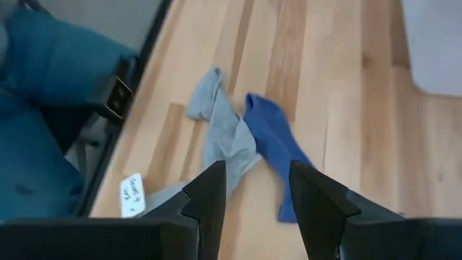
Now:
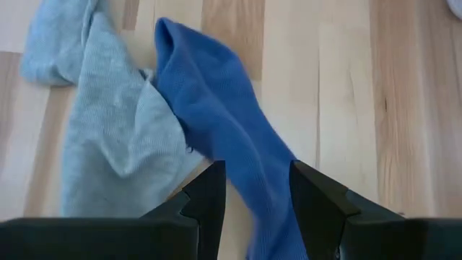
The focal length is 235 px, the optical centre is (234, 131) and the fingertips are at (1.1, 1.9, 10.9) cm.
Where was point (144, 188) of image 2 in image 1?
[235, 165]
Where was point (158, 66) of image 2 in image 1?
[245, 113]
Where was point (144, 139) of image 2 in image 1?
[237, 144]
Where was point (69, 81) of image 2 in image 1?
[204, 118]
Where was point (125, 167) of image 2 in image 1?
[230, 153]
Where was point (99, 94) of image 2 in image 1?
[218, 124]
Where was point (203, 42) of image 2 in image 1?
[266, 102]
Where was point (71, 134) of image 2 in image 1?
[207, 139]
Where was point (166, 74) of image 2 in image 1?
[249, 116]
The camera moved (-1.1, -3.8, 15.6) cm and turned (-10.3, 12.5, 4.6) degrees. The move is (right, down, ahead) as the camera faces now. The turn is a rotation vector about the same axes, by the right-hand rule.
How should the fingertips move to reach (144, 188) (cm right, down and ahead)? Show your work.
Same point in image 1: (235, 165)
Lens distortion: small
Without the rotation = (235, 165) rotated by (10.3, -12.5, -4.6) degrees = (184, 125)
Shift in y = 125 - 188 = -63 px
Pixels from centre = 125 - 131 = -6 px
Depth = (focal length · move down - pixels from centre · move ahead) / shift = (235 · (-3.8) - (-6) · 15.6) / (-63) = (-893 - (-93.6)) / (-63) = -799.4 / (-63) = 12.7 cm
Right of the camera = (x - centre x) · depth / focal length = (144 - 234) · 12.7 / 235 = -4.9 cm
Down from the camera = (y - centre y) · depth / focal length = (188 - 131) · 12.7 / 235 = 3.1 cm
From the fingertips = (right, down, depth) - fingertips = (-4.9, 3.1, 12.7) - (1.1, 1.9, 10.9) = (-6.0, 1.2, 1.8) cm
If I closed now, would that point be between the fingertips? no
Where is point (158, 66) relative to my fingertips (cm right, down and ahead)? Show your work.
Same point in image 1: (245, 113)
Lens distortion: small
Without the rotation = (245, 113) rotated by (10.3, -12.5, -4.6) degrees = (189, 70)
Shift in x = 189 - 158 = 31 px
Pixels from centre = 189 - 234 = -45 px
Depth = (focal length · move right - pixels from centre · move ahead) / shift = (235 · (-1.1) - (-45) · 15.6) / 31 = (-258.5 - (-702)) / 31 = 443.5 / 31 = 14.3 cm
Right of the camera = (x - centre x) · depth / focal length = (158 - 234) · 14.3 / 235 = -4.6 cm
Down from the camera = (y - centre y) · depth / focal length = (66 - 131) · 14.3 / 235 = -4.0 cm
From the fingertips = (right, down, depth) - fingertips = (-4.6, -4.0, 14.3) - (1.1, 1.9, 10.9) = (-5.7, -5.9, 3.4) cm
If I closed now, would that point be between the fingertips? no
